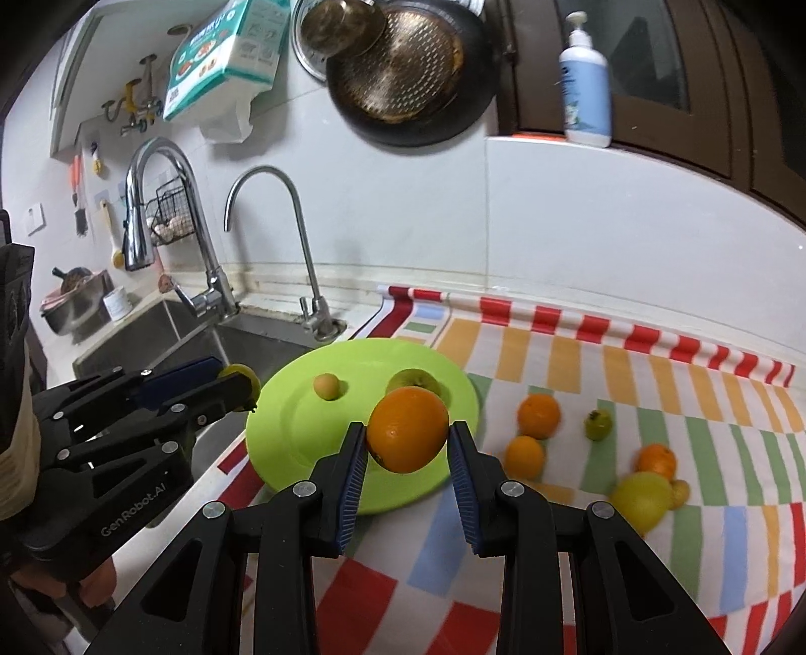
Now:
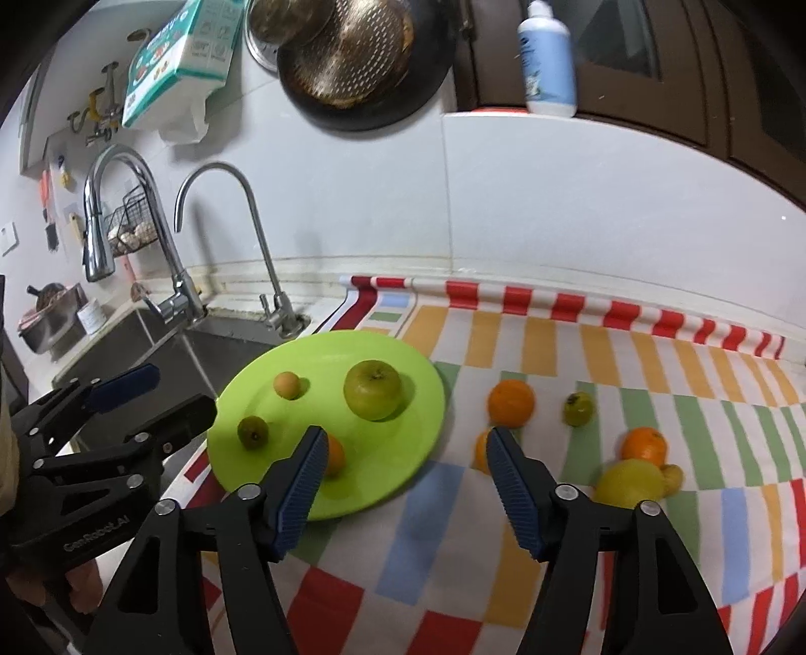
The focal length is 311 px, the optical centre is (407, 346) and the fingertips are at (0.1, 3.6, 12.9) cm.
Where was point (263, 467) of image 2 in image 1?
[307, 463]
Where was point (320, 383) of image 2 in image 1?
[358, 386]
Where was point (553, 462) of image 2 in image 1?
[573, 472]
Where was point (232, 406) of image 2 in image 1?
[272, 402]
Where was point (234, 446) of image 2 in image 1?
[275, 441]
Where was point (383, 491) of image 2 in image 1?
[418, 490]
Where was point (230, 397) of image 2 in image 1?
[270, 394]
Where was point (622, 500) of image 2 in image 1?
[631, 509]
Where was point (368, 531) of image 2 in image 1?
[403, 527]
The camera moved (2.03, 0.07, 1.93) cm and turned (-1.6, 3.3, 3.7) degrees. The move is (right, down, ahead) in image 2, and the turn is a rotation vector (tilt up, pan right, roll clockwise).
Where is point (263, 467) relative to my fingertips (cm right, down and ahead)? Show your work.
In image 1: (307, 463)
Lens distortion: too large to triangulate
Depth by eye ≈ 22.0 cm
Right of the camera ≈ -11.7 cm
Down from the camera ≈ 9.8 cm
Offset = (right, down, depth) − fingertips = (-11.7, 9.8, 22.0) − (0.1, 3.6, 12.9) = (-11.8, 6.2, 9.1) cm
Is that point where the fingertips would close? no
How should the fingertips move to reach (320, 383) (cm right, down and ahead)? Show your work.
In image 1: (358, 386)
Lens distortion: too large to triangulate
Depth by eye ≈ 30.3 cm
Right of the camera ≈ -8.7 cm
Down from the camera ≈ 3.7 cm
Offset = (right, down, depth) − fingertips = (-8.7, 3.7, 30.3) − (0.1, 3.6, 12.9) = (-8.8, 0.1, 17.4) cm
Is that point where the fingertips would close? no
